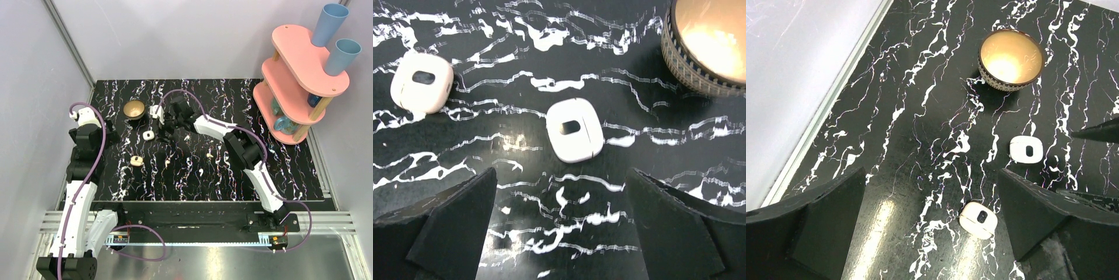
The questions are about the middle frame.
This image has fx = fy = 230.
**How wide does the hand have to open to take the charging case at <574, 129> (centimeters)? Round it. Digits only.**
5

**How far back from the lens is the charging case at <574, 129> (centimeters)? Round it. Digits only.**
19

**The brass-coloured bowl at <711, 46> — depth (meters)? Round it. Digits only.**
0.22

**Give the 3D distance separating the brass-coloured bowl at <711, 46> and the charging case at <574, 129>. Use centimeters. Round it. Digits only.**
17

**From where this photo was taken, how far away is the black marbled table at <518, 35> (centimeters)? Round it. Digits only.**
24

